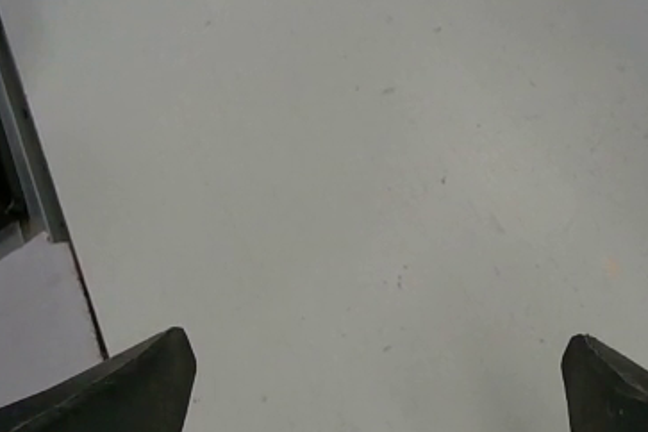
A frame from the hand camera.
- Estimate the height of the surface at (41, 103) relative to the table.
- The surface at (41, 103) is 0.0 inches above the table.
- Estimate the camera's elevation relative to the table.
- The lens's height over the table is 12.0 inches.
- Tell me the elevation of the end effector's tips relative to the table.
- The fingertips are 6.6 inches off the table.
